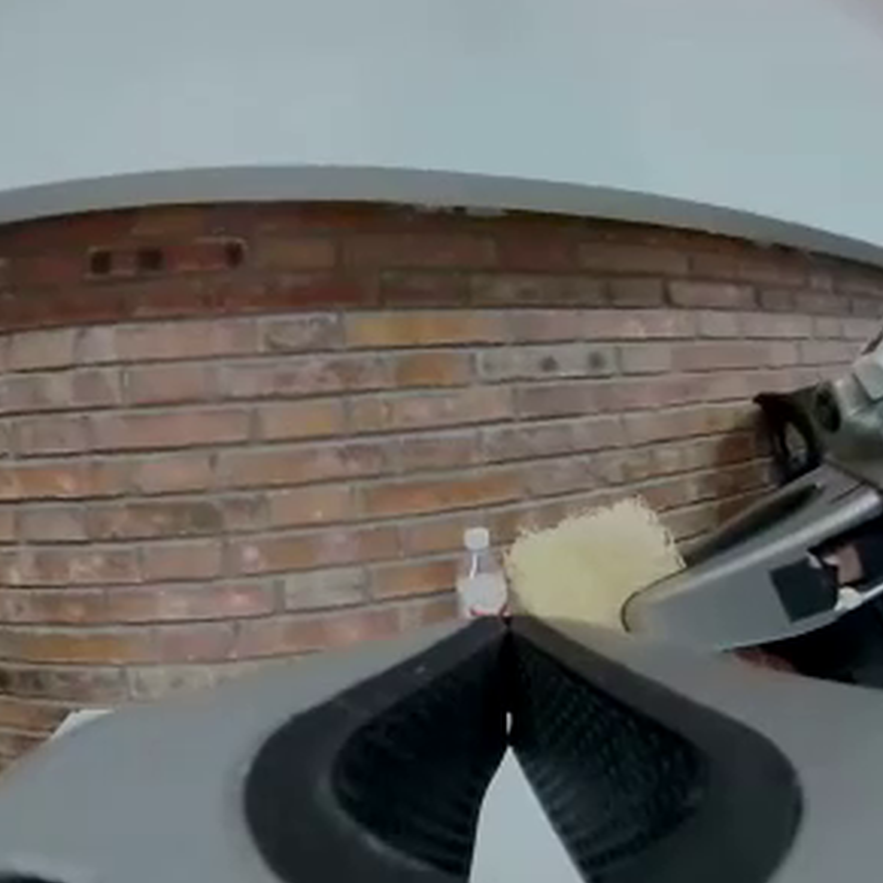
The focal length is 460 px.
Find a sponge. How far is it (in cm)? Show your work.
Location: (587, 562)
Edge pixels: (510, 604), (676, 543)
Size in the image = sqrt((676 - 510)^2 + (604 - 543)^2) = 177 px
Physical size: about 7.1 cm
Depth = focal length * physical size / size in the image = 460 * 7.1 / 177 = 18.5 cm
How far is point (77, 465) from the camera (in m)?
0.473
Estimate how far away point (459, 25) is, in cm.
52.3
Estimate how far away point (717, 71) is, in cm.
68.4
